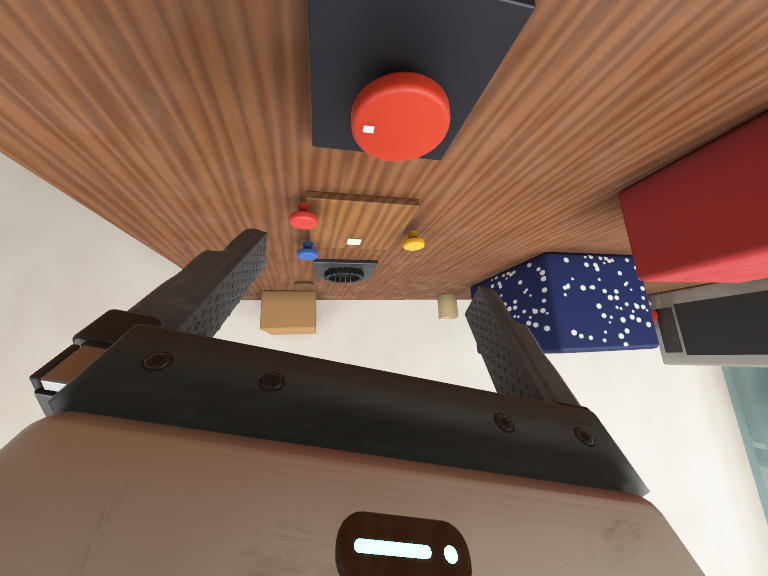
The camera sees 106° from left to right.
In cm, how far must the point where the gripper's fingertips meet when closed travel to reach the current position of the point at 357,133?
12.3

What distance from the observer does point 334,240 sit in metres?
0.496

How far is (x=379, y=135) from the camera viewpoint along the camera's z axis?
0.215 metres

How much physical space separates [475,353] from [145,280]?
1.316 m

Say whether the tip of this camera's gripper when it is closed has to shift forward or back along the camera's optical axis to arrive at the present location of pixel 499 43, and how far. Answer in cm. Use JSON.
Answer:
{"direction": "forward", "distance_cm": 3.4}

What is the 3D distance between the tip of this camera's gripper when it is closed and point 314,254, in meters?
0.357

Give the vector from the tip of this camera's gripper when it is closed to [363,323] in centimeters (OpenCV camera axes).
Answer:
(-7.9, 15.1, 102.9)

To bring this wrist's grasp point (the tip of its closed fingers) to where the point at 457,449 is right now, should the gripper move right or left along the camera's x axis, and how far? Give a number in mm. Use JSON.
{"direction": "right", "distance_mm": 19}

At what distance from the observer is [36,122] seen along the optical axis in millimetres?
247

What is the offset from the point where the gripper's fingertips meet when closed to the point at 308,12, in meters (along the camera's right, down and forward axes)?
(-0.039, -0.152, 0.014)

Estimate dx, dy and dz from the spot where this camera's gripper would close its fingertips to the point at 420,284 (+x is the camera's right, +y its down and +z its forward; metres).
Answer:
(0.118, -0.005, 0.745)

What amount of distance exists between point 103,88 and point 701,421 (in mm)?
2299

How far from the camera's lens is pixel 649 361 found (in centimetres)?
144.3

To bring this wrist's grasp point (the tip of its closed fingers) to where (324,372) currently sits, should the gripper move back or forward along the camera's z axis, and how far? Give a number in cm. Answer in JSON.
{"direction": "back", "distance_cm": 9.1}

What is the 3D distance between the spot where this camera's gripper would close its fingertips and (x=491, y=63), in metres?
0.175

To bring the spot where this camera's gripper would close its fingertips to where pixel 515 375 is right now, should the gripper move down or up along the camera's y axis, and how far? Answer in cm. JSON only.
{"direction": "down", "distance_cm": 3.9}

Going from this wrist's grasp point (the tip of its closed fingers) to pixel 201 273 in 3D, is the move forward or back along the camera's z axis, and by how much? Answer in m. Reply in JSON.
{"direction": "back", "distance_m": 0.055}

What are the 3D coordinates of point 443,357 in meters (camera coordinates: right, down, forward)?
(0.251, 0.293, 1.221)

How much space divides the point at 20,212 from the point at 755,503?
333.9 centimetres

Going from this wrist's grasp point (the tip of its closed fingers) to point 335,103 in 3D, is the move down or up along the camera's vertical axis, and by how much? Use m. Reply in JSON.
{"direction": "up", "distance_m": 0.138}
